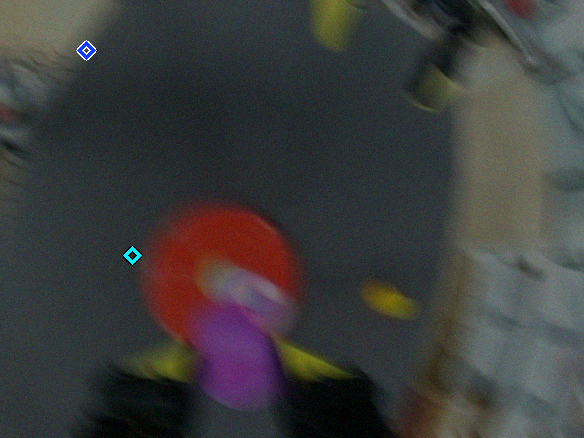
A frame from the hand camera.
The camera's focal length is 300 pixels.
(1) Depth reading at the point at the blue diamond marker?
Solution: Roughly 11.4 inches
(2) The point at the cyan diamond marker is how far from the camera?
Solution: Roughly 11.7 inches
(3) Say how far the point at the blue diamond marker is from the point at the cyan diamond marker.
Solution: Roughly 11.6 inches
